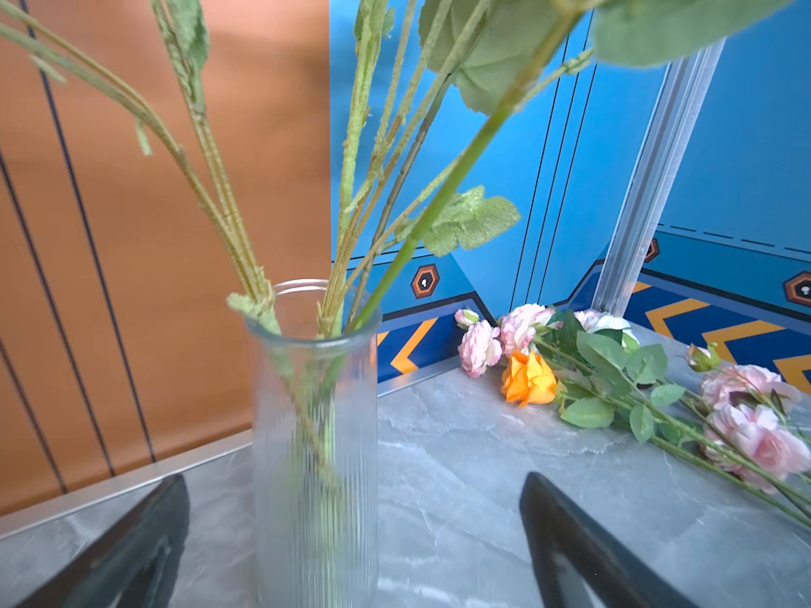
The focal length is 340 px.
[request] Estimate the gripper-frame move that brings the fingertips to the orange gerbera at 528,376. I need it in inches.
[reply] Right 7.9 in, down 6.3 in, forward 9.6 in
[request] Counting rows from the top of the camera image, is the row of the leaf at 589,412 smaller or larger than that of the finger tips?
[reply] Smaller
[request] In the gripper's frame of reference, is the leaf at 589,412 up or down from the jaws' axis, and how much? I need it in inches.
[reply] Down 7.3 in
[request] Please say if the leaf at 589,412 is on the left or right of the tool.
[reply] Right
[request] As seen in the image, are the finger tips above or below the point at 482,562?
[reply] Above
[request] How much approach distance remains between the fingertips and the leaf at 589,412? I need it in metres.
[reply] Approximately 0.218 m
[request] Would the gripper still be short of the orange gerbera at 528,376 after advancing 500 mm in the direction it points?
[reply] No
